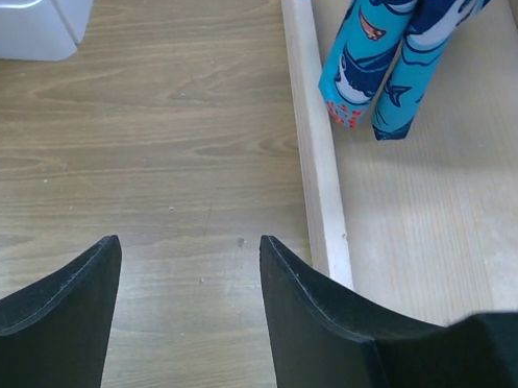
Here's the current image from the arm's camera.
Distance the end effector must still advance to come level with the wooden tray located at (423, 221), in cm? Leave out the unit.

11.8

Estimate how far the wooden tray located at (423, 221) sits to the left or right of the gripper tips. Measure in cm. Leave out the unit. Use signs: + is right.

19.0

